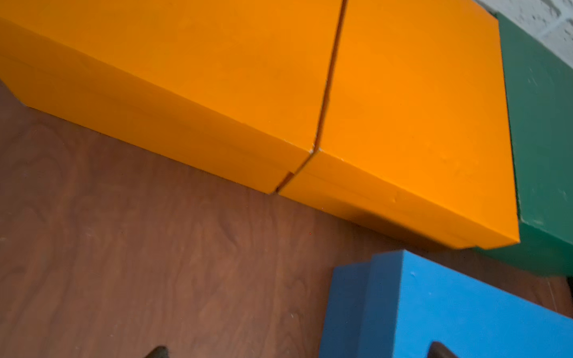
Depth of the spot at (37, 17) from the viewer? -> 17.4 centimetres
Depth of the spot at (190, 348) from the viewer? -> 25.1 centimetres
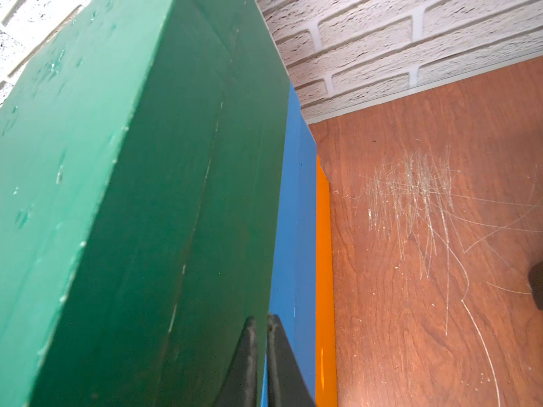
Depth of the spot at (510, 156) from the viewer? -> 31.4 centimetres
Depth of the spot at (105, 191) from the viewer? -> 6.6 centimetres
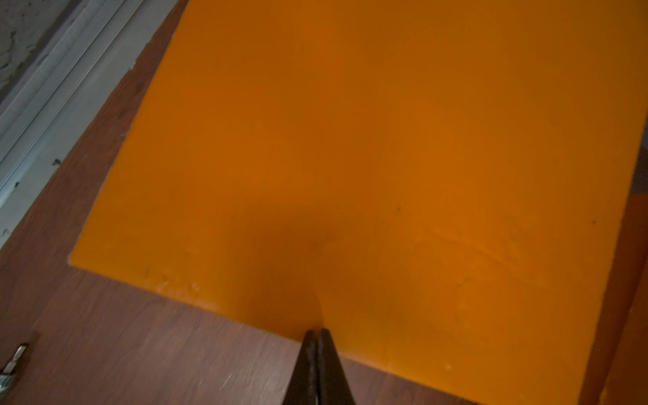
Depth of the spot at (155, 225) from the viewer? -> 9.5 centimetres
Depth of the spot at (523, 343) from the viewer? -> 10.6 centimetres
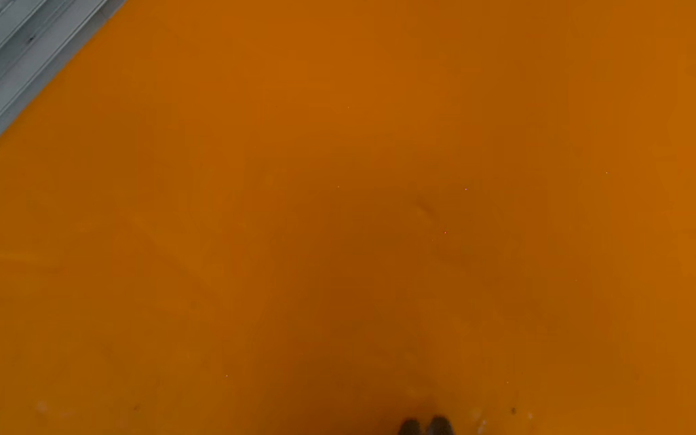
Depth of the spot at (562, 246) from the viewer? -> 10.1 centimetres
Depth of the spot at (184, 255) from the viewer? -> 10.4 centimetres
